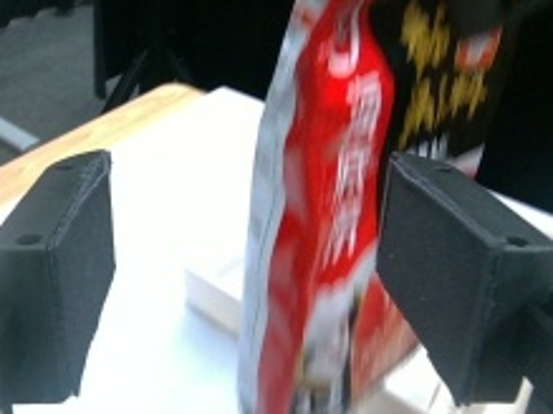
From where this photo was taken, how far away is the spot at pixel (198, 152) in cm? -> Somewhere near 55.1 centimeters.
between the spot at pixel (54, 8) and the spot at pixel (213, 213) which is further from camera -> The spot at pixel (54, 8) lies farther out.
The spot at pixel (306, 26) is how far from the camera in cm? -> Its depth is about 15.1 centimeters.
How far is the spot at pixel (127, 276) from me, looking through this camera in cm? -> About 40.2 centimeters from the camera.
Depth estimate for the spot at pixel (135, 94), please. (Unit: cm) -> Approximately 158.7 centimeters.
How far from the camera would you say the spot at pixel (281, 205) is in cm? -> It's roughly 16.7 centimeters from the lens.
